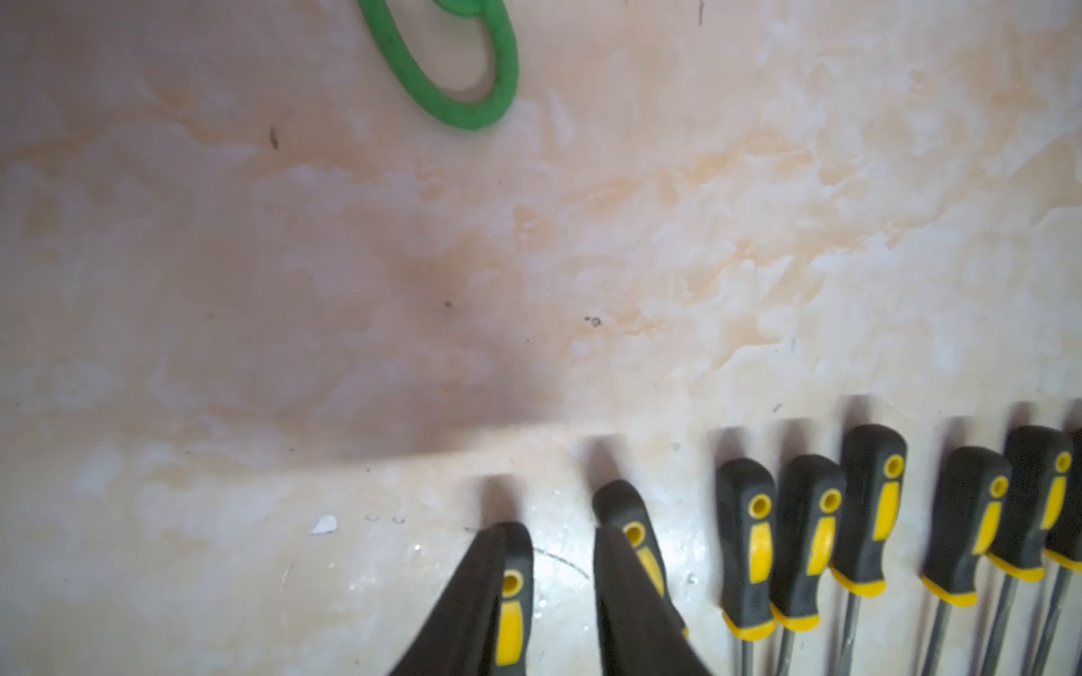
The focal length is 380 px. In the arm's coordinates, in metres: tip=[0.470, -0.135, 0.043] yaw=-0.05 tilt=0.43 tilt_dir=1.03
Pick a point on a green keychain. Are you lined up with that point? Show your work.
Green keychain: at (462, 77)
Going straight down, the gripper lands at: (527, 487)
Gap right in the image ~ -0.018 m
Gap up in the image ~ 0.116 m
Image right, in the arm's axes = (cos(yaw), sin(yaw)) = (cos(-0.05), sin(-0.05)) = (0.999, -0.050)
Image up, in the arm's axes = (-sin(yaw), cos(yaw)) = (0.050, 0.999)
Move = gap right * image right + gap up * image up = -0.018 * (0.999, -0.050) + 0.116 * (0.050, 0.999) = (-0.012, 0.117) m
Target = tip + move = (0.470, -0.135) + (-0.012, 0.117) = (0.458, -0.018) m
Distance to move = sqrt((-0.012)**2 + 0.117**2) = 0.118 m
Lined up (within 0.02 m)? 0.118 >= 0.02, so no
